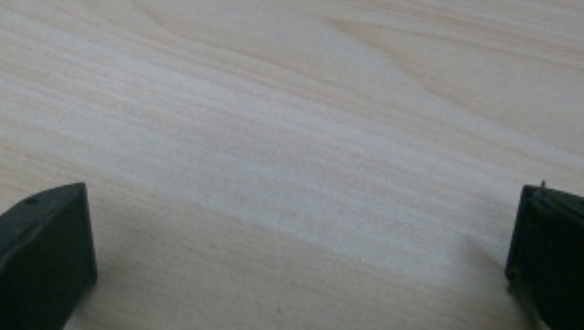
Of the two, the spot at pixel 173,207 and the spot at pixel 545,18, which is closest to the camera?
The spot at pixel 173,207 sits closer.
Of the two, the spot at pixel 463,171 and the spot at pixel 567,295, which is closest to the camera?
The spot at pixel 567,295 sits closer.
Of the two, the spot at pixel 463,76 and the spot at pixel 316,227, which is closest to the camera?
The spot at pixel 316,227 sits closer.
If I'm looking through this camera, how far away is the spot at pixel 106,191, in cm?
That's 10.5 centimetres.
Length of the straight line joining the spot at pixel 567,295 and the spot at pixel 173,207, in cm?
approx 8.1 centimetres
